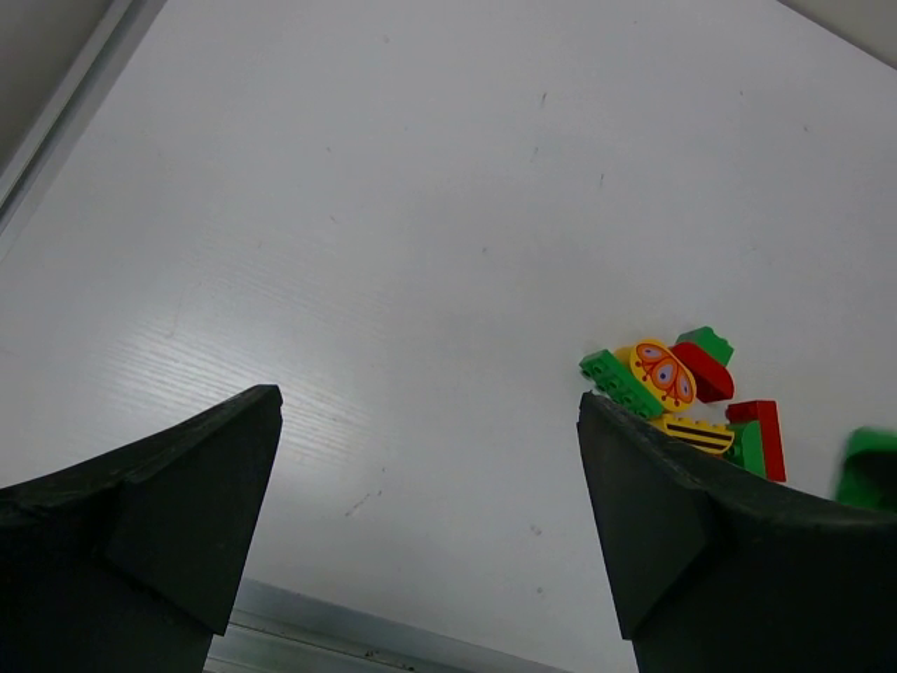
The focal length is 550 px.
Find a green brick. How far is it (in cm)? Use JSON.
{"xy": [603, 368], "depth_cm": 40.3}
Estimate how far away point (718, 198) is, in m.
0.505
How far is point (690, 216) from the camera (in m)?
0.491
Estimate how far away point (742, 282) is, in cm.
49.1
